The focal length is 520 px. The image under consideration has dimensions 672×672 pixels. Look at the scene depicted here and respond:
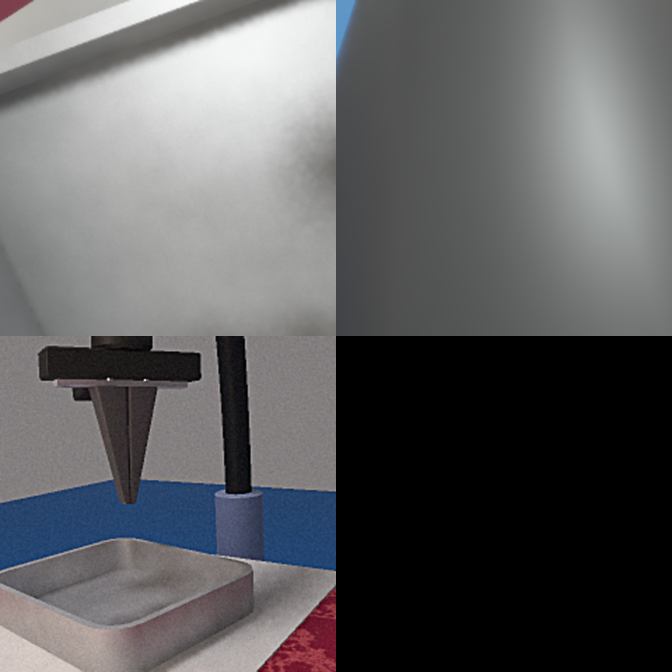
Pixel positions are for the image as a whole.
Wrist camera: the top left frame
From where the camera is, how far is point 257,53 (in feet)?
0.61

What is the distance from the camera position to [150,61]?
0.650 feet

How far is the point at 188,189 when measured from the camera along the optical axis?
0.20 metres

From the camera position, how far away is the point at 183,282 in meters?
0.21

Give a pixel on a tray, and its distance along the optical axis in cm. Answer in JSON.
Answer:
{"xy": [219, 253], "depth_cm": 20.4}
